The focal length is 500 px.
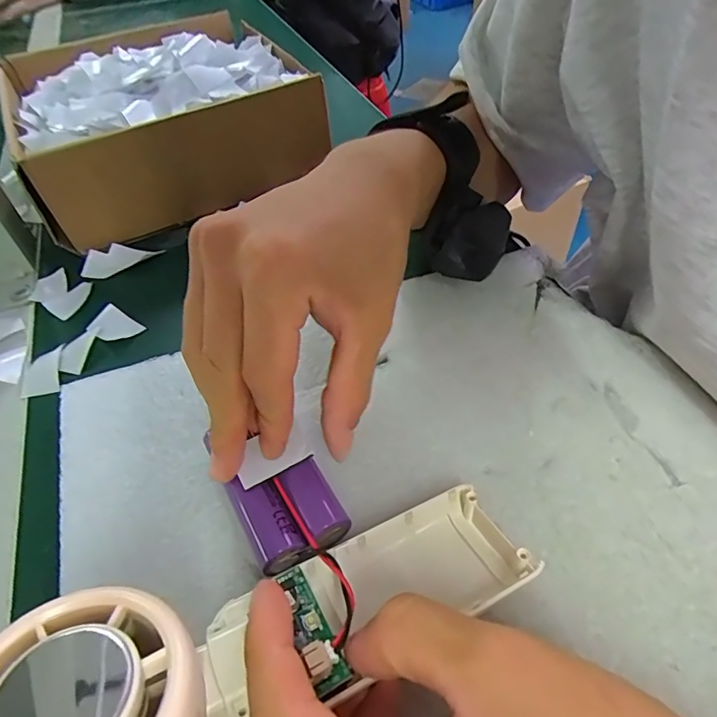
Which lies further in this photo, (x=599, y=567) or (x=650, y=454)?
(x=650, y=454)

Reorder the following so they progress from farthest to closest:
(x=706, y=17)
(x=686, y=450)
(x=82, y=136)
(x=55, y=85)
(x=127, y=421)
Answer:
(x=55, y=85) → (x=82, y=136) → (x=127, y=421) → (x=686, y=450) → (x=706, y=17)

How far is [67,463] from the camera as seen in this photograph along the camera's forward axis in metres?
0.223

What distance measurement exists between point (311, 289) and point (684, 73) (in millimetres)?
153

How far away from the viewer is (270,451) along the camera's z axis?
194 mm

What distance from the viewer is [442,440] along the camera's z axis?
0.723ft

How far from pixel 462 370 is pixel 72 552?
184 mm

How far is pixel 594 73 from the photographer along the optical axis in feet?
0.699

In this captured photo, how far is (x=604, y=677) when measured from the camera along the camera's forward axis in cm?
11.3

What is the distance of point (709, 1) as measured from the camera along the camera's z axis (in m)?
0.161

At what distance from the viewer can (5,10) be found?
863 millimetres

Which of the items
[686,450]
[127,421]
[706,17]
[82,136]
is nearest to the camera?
[706,17]

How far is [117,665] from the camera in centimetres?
12.2

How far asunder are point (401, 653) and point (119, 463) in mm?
154

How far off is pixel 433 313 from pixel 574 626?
157 millimetres

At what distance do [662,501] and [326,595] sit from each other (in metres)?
0.135

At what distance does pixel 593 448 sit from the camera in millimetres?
213

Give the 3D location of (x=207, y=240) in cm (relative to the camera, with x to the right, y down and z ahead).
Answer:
(-5.0, -3.9, 16.6)

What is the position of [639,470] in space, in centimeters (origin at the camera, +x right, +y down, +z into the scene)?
(11.6, 4.6, 20.4)

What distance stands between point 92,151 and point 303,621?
289mm

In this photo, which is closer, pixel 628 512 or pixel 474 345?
pixel 628 512

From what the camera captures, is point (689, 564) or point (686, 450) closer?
point (689, 564)

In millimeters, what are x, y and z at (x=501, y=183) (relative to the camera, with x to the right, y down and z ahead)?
(92, -113, 318)
